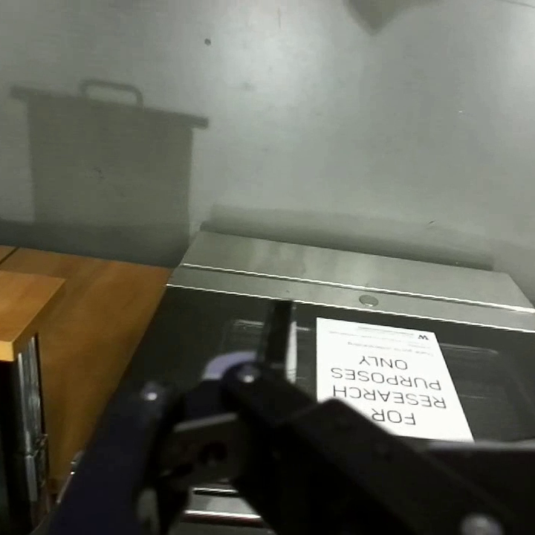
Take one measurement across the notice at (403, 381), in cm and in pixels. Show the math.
True span: about 21.8 cm
Edges: (316, 370), (454, 388)
Span in the image = sqrt((454 - 316)^2 + (388 - 370)^2) = 139 px
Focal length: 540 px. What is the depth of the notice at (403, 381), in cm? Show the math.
Depth = focal length * true span / span in the image = 540 * 21.8 / 139 = 84.7 cm
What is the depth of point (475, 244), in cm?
137.2
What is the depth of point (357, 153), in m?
1.260
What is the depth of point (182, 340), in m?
0.864
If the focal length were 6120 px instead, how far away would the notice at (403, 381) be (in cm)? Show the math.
Depth = focal length * true span / span in the image = 6120 * 21.8 / 139 = 959.8 cm
